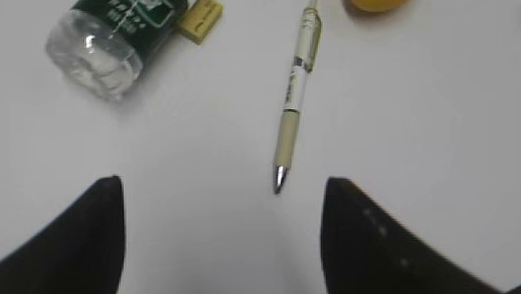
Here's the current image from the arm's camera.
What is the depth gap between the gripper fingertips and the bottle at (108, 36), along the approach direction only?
17.4 centimetres.

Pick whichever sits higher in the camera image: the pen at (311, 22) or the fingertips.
The pen at (311, 22) is higher in the camera image.

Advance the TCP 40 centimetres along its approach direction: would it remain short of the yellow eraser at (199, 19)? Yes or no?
no

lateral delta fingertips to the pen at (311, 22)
Approximately 6.8 centimetres to the right.

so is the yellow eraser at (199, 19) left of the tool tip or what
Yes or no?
yes

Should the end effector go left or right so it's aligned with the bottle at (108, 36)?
Confirmed: left.

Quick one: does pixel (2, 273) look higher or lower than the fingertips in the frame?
In the frame, pixel (2, 273) appears lower than the fingertips.

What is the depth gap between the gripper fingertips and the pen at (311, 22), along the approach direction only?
Close to 24.3 centimetres.

